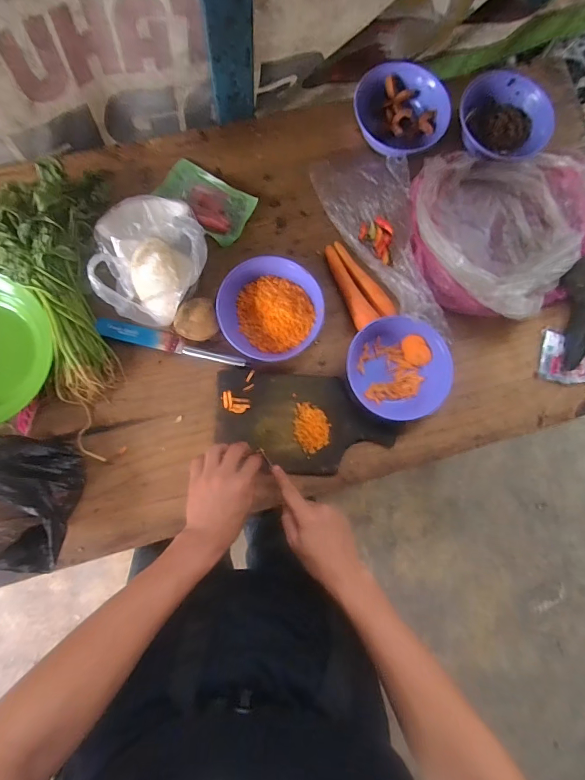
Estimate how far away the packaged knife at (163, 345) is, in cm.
58.6
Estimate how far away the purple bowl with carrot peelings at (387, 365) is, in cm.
58.8
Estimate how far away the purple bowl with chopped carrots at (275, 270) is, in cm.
57.8
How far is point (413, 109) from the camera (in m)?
0.624
